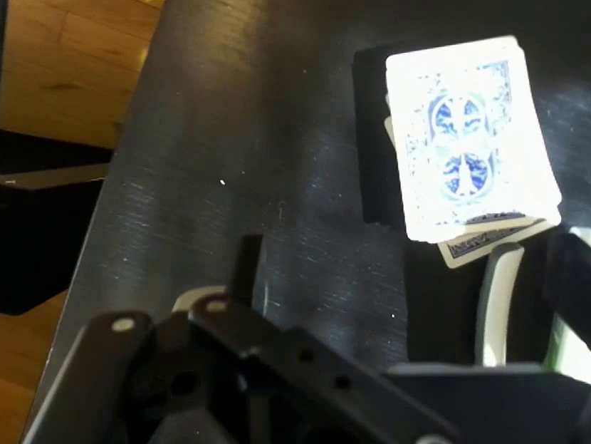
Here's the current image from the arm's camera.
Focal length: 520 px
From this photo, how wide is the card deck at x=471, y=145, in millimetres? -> 77mm
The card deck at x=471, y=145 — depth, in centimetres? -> 27.1cm
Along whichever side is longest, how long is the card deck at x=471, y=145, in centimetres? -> 11.2cm
